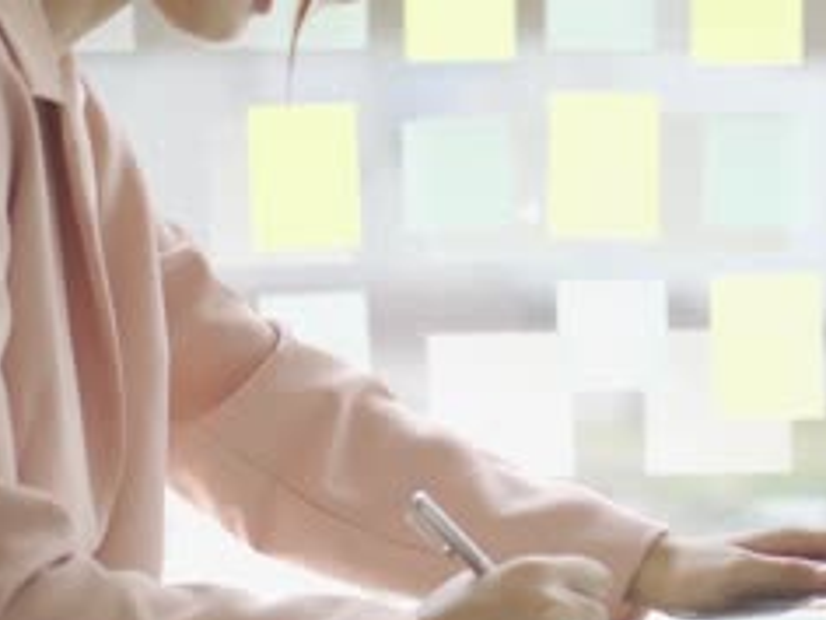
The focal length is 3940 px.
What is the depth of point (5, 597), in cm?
158.9
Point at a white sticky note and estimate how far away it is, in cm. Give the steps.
Position in the image: (505, 397)
Edge pixels: (432, 338), (572, 446)
Size in pixels = √((572 − 432)² + (446 − 338)²) = 177 px
True size ≈ 10.0 cm
Distance = focal length × true size / size in pixels = 3940 × 10.0 / 177 = 222.6 cm
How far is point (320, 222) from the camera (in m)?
2.219
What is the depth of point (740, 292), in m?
2.200
